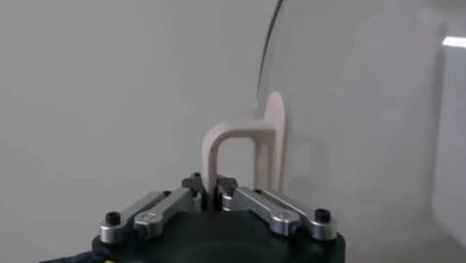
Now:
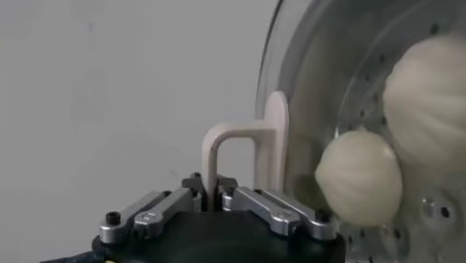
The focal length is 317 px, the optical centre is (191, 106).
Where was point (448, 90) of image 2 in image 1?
out of view
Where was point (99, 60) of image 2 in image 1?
out of view
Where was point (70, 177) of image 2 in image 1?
out of view
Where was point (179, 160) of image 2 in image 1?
out of view
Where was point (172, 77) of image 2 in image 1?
out of view
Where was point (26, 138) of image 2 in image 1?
out of view
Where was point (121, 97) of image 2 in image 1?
out of view
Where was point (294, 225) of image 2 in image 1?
on the gripper
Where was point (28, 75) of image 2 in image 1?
out of view
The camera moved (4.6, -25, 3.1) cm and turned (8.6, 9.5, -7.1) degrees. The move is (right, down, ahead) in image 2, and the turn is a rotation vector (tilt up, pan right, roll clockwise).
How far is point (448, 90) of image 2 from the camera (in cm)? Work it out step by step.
Match in image 1: out of view, so can't triangulate
Estimated depth ~ 15.9 cm
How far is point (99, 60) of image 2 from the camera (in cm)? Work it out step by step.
Match in image 1: out of view, so can't triangulate
Estimated depth ~ 49.1 cm
